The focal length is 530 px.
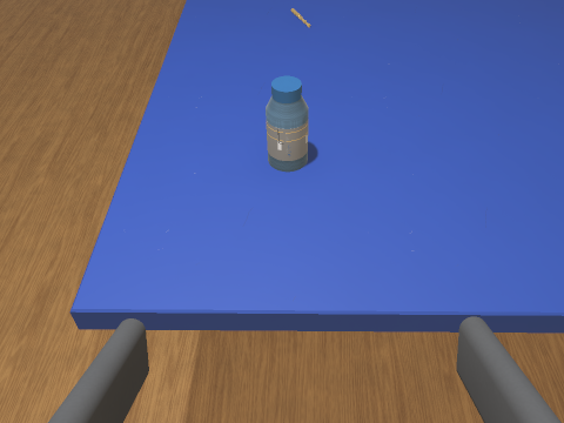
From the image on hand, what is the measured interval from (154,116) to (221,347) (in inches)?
25.88

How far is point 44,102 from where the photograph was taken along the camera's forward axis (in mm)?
1876

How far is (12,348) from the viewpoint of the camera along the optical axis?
46.49 inches

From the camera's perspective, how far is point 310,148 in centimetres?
60.6

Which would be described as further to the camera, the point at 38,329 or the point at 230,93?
the point at 38,329

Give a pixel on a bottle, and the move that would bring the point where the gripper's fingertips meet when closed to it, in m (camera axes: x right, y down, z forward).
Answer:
(287, 125), offset (-0.001, -0.128, 0.373)

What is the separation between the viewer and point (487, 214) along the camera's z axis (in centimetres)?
52.5

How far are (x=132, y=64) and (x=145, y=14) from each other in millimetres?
432

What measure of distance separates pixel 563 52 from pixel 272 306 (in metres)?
0.593

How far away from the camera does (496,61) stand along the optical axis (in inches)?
29.00

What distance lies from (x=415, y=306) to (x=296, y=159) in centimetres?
20.4

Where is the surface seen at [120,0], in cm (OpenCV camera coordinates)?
(-74.1, -96.9, 247.5)

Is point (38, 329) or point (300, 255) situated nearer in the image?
point (300, 255)

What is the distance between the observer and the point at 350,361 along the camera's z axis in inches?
44.73

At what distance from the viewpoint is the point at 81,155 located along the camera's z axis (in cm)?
166.0

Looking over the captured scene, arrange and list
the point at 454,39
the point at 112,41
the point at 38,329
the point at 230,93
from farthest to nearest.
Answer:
the point at 112,41, the point at 38,329, the point at 454,39, the point at 230,93

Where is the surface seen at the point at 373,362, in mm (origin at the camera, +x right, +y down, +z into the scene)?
(194, 321, 1133)

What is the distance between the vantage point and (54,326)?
4.000ft
